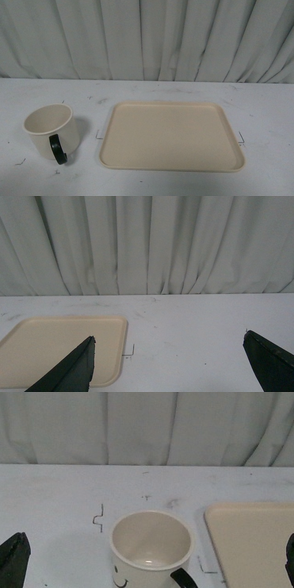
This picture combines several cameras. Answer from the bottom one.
<question>depth of the mug at <148, 570>
(Unit: mm) Number only.</question>
<answer>310</answer>
<question>which way in the cam pic up or down so the jaws face the mug at <148, 570></question>
<answer>down</answer>
